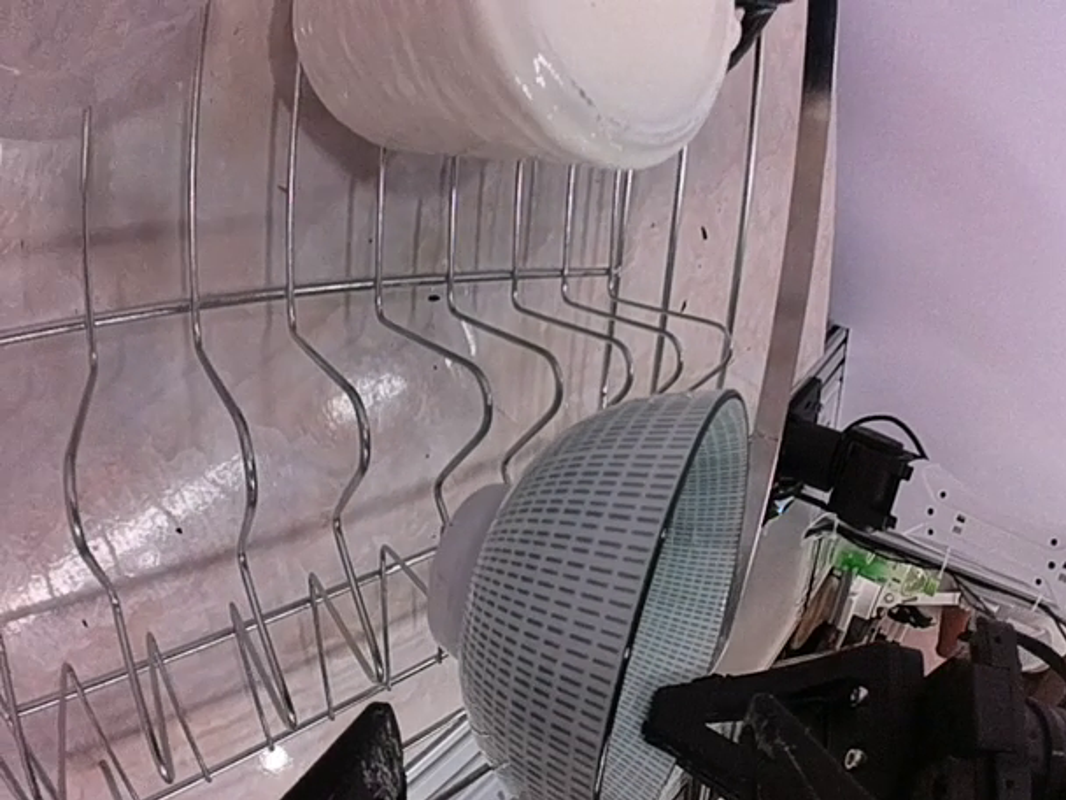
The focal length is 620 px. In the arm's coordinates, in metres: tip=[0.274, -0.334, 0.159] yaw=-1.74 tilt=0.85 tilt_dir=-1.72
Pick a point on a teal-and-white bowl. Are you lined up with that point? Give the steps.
Teal-and-white bowl: pixel (598, 613)
Spot straight below the gripper: (219, 451)
Offset right in the picture ≈ 0.014 m
Offset up in the picture ≈ 0.014 m (measured in the arm's xy plane; from this camera angle, the point appears below the landing spot)
Picture right, in the arm's axes = (cos(yaw), sin(yaw)) = (cos(-1.74), sin(-1.74)) = (-0.168, -0.986)
Picture up, in the arm's axes = (-sin(yaw), cos(yaw)) = (0.986, -0.168)
Move = offset right · picture right + offset up · picture up = 0.014 · (-0.168, -0.986) + 0.014 · (0.986, -0.168) = (0.011, -0.016) m
Goal = tip + move = (0.274, -0.334) + (0.011, -0.016) = (0.285, -0.350) m
Length of the move = √(0.011² + (-0.016)²) = 0.019 m
Lined up (within 0.02 m)? 0.019 < 0.02, so yes
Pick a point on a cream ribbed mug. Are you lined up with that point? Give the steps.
Cream ribbed mug: pixel (507, 69)
Spot straight below the gripper: (219, 451)
Offset right in the picture ≈ 0.035 m
Offset up in the picture ≈ 0.101 m
Picture right, in the arm's axes = (cos(yaw), sin(yaw)) = (cos(-1.74), sin(-1.74)) = (-0.168, -0.986)
Picture up, in the arm's axes = (-sin(yaw), cos(yaw)) = (0.986, -0.168)
Move = offset right · picture right + offset up · picture up = 0.035 · (-0.168, -0.986) + 0.101 · (0.986, -0.168) = (0.094, -0.051) m
Goal = tip + move = (0.274, -0.334) + (0.094, -0.051) = (0.368, -0.385) m
Length of the move = √(0.094² + (-0.051)²) = 0.107 m
Lined up (within 0.02 m)? 0.107 ≥ 0.02, so no
